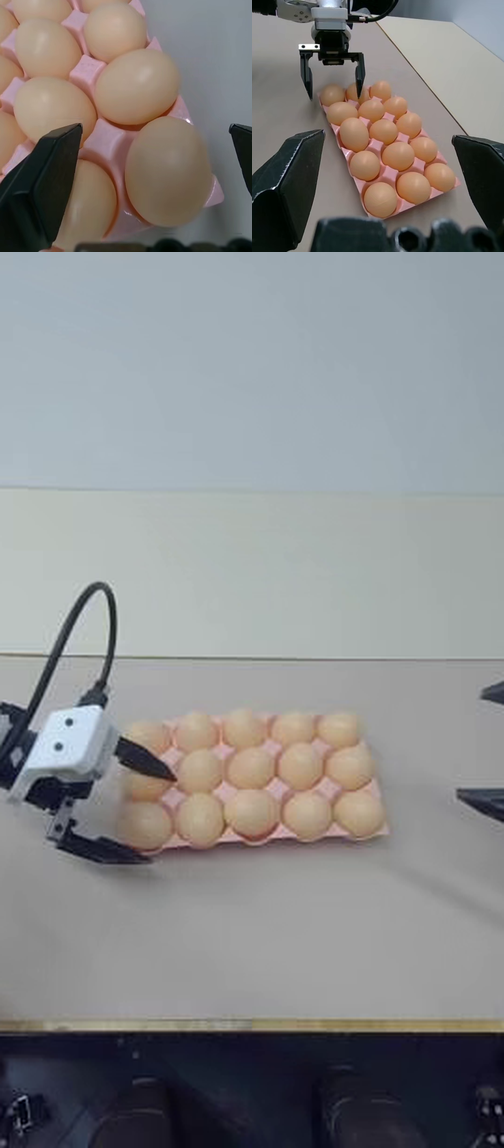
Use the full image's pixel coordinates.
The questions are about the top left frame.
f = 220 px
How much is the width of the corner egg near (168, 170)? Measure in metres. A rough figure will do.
Roughly 0.04 metres.

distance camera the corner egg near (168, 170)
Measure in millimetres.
Roughly 84 millimetres.

